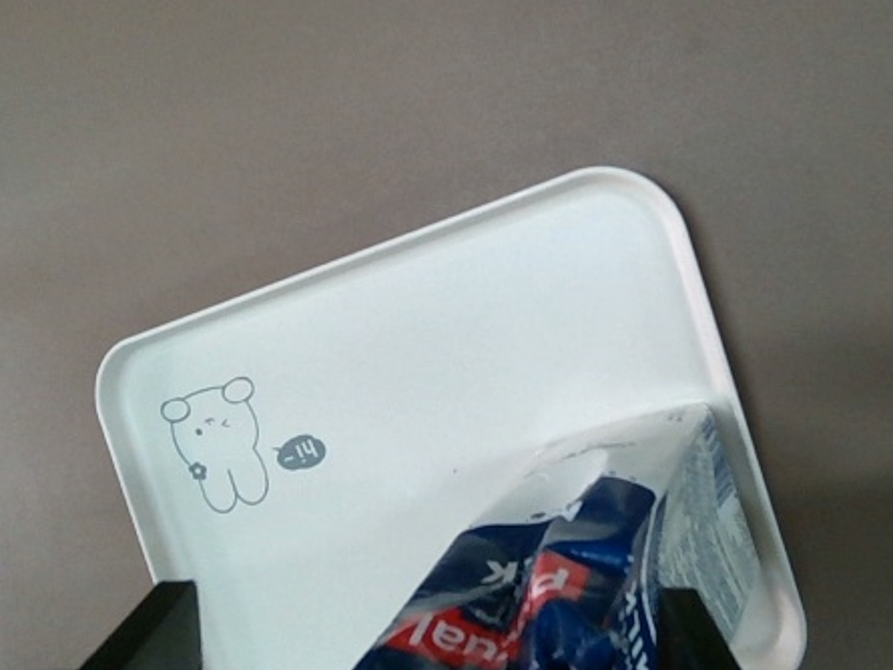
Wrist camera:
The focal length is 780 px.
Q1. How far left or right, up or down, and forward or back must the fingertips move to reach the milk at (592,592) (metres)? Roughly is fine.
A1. 0.03 m right, 0.01 m up and 0.01 m back in the hand's frame.

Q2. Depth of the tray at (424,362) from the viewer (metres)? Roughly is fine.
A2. 0.34 m from the camera.

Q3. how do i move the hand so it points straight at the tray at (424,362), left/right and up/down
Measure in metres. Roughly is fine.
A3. You'd go 0.01 m left and 0.02 m up.

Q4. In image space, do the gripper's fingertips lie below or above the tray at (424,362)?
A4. The gripper's fingertips appear below the tray at (424,362) in the photo.

